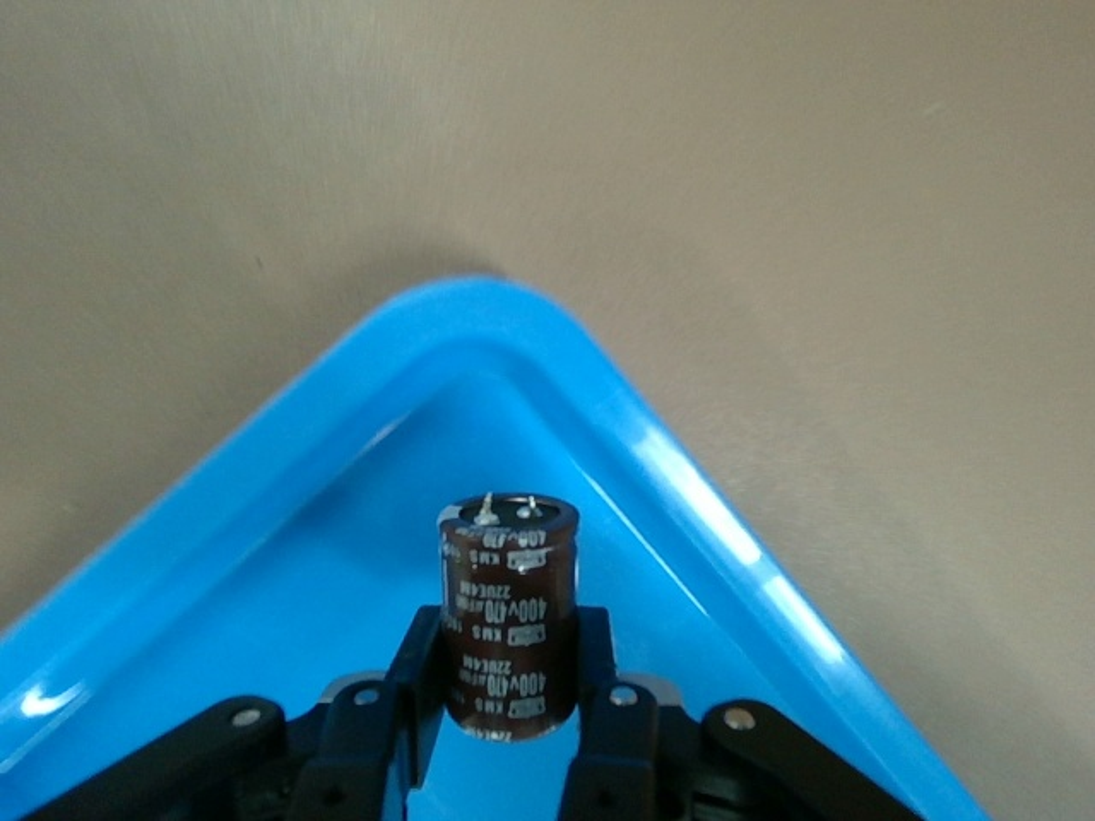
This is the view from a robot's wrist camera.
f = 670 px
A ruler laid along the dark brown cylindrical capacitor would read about 5.3 cm.
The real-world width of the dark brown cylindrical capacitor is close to 2.9 cm.
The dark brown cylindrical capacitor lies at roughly 13.4 cm from the camera.
